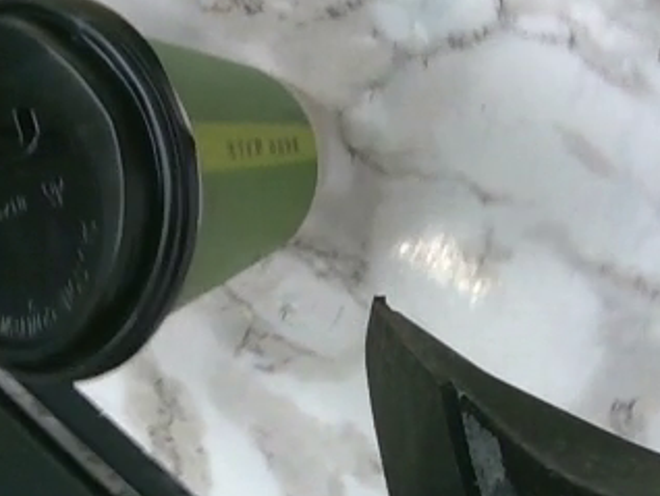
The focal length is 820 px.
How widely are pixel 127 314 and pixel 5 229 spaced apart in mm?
36

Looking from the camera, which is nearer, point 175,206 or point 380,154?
point 175,206

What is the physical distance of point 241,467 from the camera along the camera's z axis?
303 millimetres

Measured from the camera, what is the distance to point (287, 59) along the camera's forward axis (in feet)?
0.886

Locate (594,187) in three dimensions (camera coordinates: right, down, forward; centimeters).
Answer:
(7.3, -1.7, 24.0)

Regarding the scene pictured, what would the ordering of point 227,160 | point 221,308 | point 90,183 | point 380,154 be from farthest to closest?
point 221,308 > point 380,154 > point 227,160 > point 90,183

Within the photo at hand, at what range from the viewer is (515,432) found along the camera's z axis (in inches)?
3.62

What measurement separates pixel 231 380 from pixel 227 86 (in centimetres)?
12.6

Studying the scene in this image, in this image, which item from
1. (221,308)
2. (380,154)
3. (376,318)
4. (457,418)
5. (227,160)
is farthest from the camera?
(221,308)

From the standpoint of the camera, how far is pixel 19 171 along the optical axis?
0.561 ft

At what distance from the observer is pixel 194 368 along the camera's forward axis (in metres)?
0.305

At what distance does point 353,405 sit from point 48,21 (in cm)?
16.7

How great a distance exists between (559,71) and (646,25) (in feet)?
0.079

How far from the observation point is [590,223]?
24.2cm

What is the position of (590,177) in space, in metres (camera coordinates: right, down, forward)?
(0.072, -0.020, 0.240)

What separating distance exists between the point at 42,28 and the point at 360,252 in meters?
0.136

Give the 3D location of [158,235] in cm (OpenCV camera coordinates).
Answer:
(-3.6, -0.3, 16.6)

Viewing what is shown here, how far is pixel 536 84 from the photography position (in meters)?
0.242

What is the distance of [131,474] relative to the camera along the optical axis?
1.090 ft

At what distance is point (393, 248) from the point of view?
0.266 m

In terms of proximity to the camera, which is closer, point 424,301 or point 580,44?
point 580,44

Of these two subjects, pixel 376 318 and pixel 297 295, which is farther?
pixel 297 295

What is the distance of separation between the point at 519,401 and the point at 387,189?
165 millimetres
